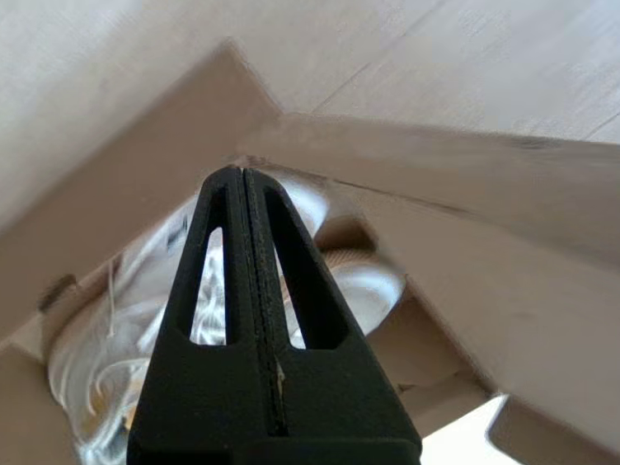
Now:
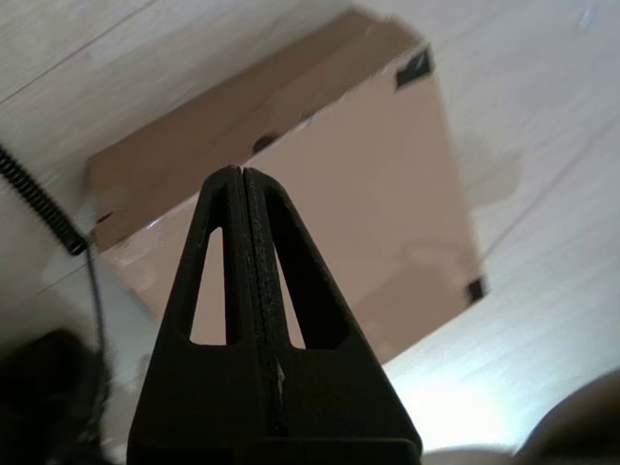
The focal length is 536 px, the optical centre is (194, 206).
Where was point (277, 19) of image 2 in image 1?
[104, 83]
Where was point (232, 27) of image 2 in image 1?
[42, 108]
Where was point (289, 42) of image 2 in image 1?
[136, 108]
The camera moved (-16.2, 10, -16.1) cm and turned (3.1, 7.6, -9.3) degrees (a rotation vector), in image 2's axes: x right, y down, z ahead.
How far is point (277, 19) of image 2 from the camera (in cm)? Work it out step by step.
In image 1: (104, 83)
Lens distortion: small
Without the rotation = (104, 83) rotated by (-3.1, -7.6, 9.3) degrees = (50, 91)
Disparity in x = 50 − 277 = -227 px
Pixels from centre = 50 − 194 = -144 px
Depth = (focal length × move right − pixels from centre × move ahead) / disparity = (536 × (-16.2) − (-144) × (-16.1)) / (-227) = (-8683.2 − 2318.4) / (-227) = -11001.6 / (-227) = 48.5 cm
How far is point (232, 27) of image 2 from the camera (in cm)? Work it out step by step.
In image 1: (42, 108)
Lens distortion: small
Without the rotation = (42, 108) rotated by (-3.1, -7.6, 9.3) degrees = (-20, 104)
Disparity in x = -20 − 232 = -252 px
Pixels from centre = -20 − 194 = -214 px
Depth = (focal length × move right − pixels from centre × move ahead) / disparity = (536 × (-16.2) − (-214) × (-16.1)) / (-252) = (-8683.2 − 3445.4) / (-252) = -12128.6 / (-252) = 48.1 cm
